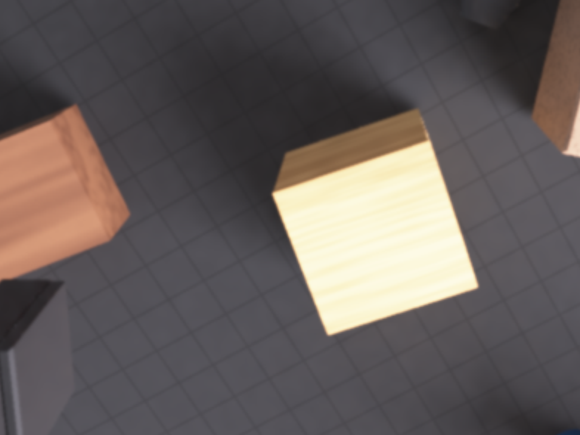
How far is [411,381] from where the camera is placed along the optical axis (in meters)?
0.230

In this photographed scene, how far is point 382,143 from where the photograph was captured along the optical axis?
0.188 m

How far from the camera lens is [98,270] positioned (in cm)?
22.7

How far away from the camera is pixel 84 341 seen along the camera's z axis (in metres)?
0.233

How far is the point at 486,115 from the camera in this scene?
20.7 centimetres

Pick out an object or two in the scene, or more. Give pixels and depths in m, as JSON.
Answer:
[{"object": "block", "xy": [372, 223], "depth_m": 0.183}]

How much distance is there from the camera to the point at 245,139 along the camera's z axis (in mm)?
214

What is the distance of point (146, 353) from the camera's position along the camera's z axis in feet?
0.765

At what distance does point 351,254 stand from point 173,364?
7.1cm

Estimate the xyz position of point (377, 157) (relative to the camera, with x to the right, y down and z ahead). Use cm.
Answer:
(1.7, -1.2, 18.0)

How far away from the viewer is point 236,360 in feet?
0.761

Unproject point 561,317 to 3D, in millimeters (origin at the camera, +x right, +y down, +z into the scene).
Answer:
(68, 25, 222)
